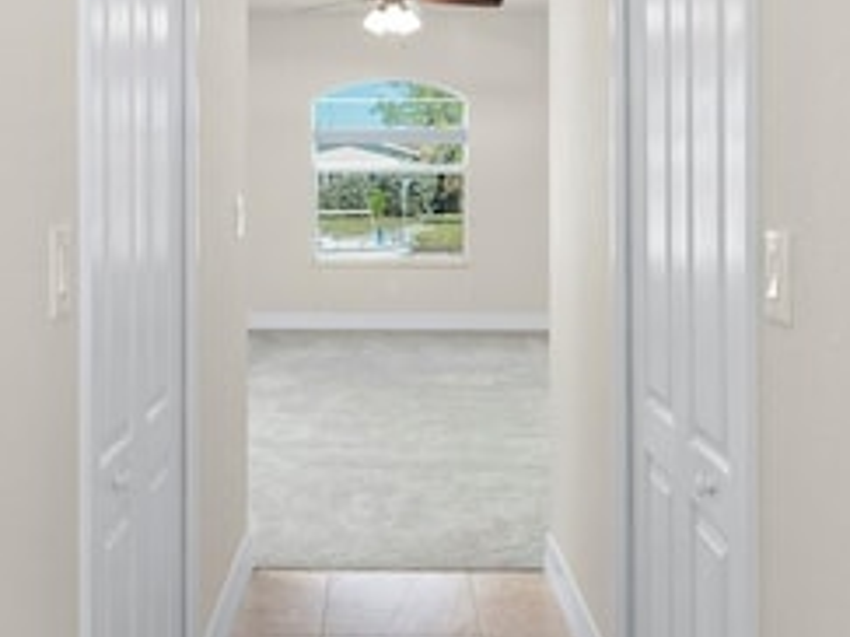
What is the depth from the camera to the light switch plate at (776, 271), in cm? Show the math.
Edges: (776, 229), (776, 324)
True size parallel to the image plane ~ 13.2 cm
Apparent size = 324 - 229 = 95 px
Focal length ~ 1140 px
Distance = focal length * true size / apparent size = 1140 * 13.2 / 95 = 158.4 cm
